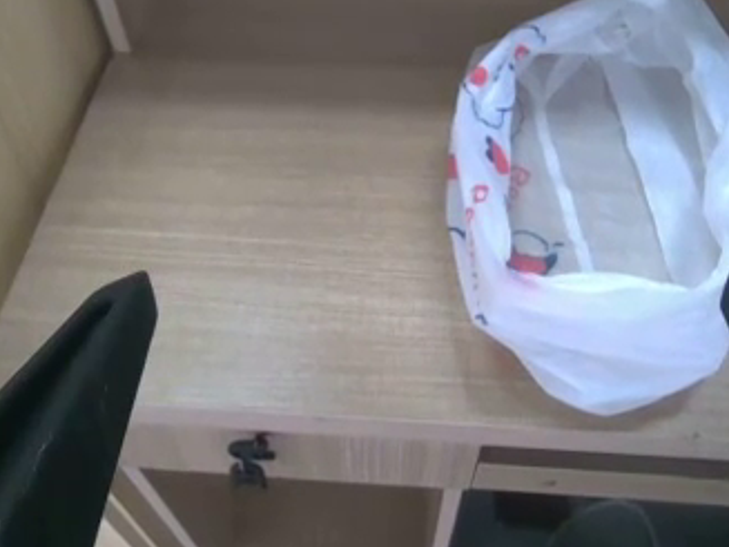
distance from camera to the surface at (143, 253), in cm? 50.4 centimetres
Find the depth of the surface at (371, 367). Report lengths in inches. 17.8 inches
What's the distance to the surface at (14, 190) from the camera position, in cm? 52.8 centimetres
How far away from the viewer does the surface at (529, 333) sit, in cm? 40.0 centimetres
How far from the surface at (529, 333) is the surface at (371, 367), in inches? 4.1 inches
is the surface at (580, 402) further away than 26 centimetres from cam yes
